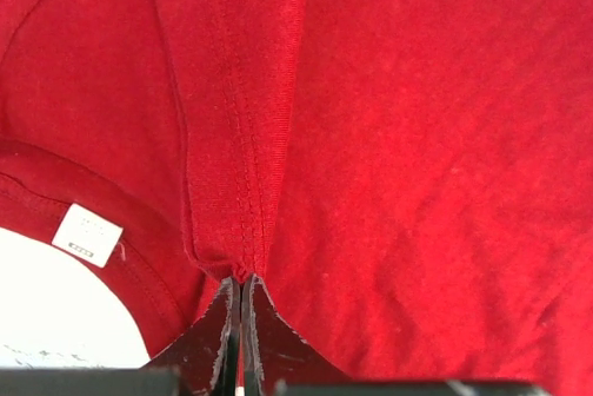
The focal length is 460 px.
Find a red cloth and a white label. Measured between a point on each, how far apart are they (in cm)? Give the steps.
Red cloth: pixel (370, 126), depth ≈ 21.1 cm
White label: pixel (87, 235), depth ≈ 21.8 cm
Gap across the image ≈ 14.1 cm
Depth gap = 21.8 - 21.1 = 0.7 cm
Distance = √(gap across the image² + depth gap²) = √(14.1² + 0.7²) = 14.1 cm
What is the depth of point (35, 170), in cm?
21.1
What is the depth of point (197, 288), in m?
0.228
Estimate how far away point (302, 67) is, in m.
0.203
